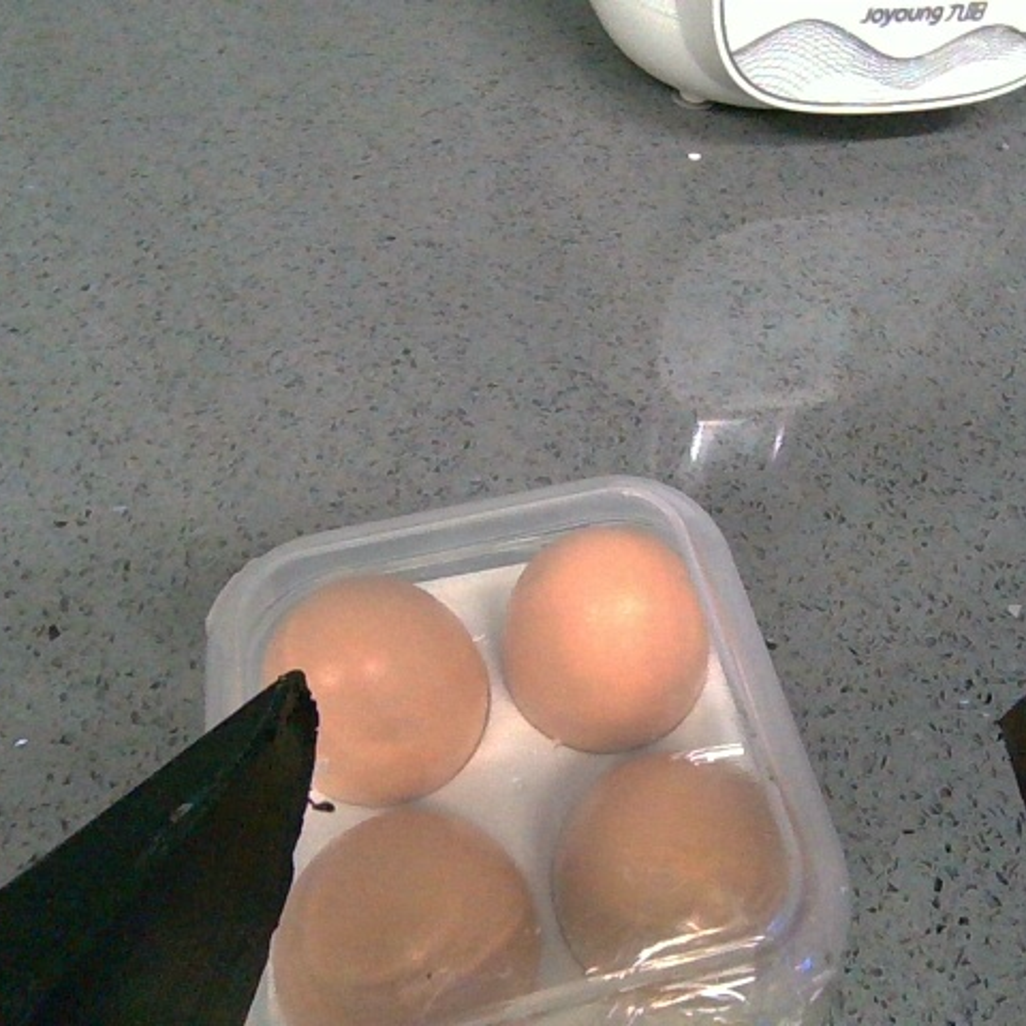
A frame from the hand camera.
How wide does the brown egg measure? Tell me briefly.
Approximately 3.9 cm.
What's the depth to the brown egg? Tell me briefly.
15.0 cm or so.
What's the z-distance of the box from the camera? Tell me briefly.
15.4 cm, roughly.
What's the distance between the box at pixel (458, 518) and the brown egg at pixel (605, 635)? Answer in a sentence.
The distance is about 3.4 cm.
